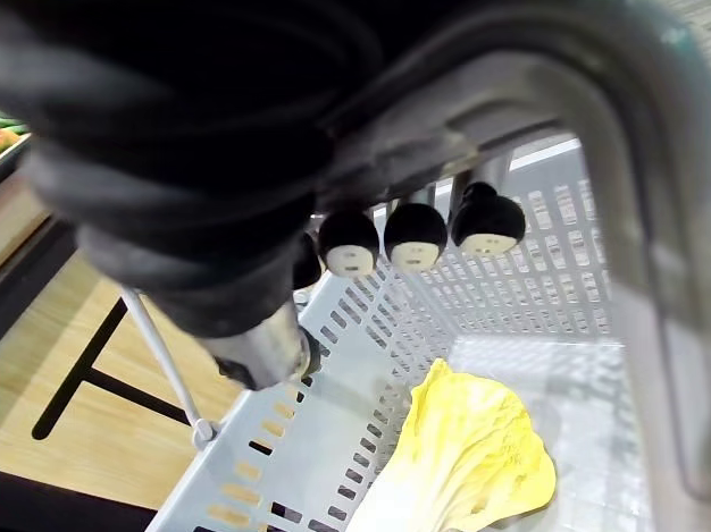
[request] Could you work out the distance between the spot at 244,400 and the spot at 554,209 (cm)? Round it.
[reply] 24
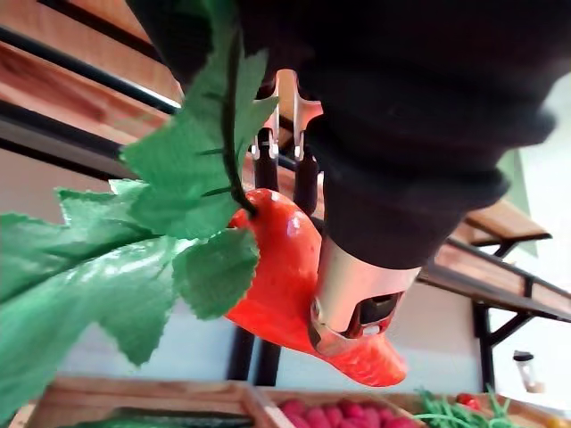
[request] Could you work out the distance between the spot at 295,53 and the spot at 263,251 (cm)? Round it.
[reply] 8
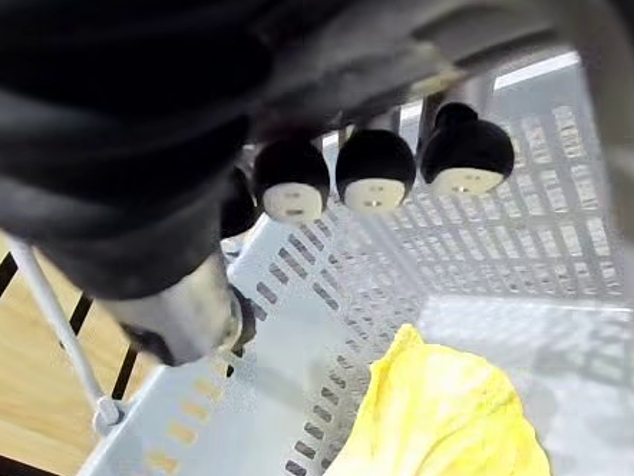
[request] Could you work out the distance between the spot at 390,197 and the spot at 258,445 (cm)? Round it.
[reply] 21
